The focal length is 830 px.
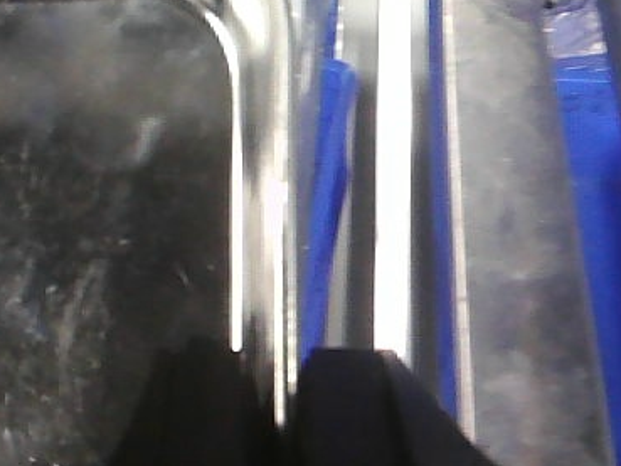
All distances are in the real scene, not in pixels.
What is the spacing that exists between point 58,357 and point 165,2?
0.07m

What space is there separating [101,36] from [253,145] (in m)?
0.03

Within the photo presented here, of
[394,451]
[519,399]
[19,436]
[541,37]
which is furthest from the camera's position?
[541,37]

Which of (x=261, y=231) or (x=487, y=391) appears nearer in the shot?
(x=261, y=231)

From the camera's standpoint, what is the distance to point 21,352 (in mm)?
139

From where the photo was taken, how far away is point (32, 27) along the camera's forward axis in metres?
0.15

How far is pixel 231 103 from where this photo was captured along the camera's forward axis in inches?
5.84

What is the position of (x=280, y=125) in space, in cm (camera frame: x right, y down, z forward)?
(-0.6, -2.0, 15.7)

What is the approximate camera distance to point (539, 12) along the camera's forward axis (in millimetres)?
318

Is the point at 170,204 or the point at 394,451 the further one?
the point at 170,204

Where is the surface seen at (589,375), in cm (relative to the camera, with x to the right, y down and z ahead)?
(7.5, 3.8, 23.4)

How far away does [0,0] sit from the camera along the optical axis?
0.491ft

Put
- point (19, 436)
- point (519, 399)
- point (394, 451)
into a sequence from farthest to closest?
point (519, 399) > point (19, 436) > point (394, 451)

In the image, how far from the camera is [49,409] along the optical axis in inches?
5.40

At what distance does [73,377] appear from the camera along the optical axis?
0.14 m

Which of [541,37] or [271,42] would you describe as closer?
[271,42]

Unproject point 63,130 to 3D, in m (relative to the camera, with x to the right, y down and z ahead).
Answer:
(-0.044, -0.018, 0.145)

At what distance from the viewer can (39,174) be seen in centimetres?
14.4

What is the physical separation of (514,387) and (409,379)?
13.8 cm

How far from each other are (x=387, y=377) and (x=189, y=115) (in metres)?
0.07

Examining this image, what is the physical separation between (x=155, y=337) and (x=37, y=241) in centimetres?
2.7

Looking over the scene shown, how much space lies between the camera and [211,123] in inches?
5.77
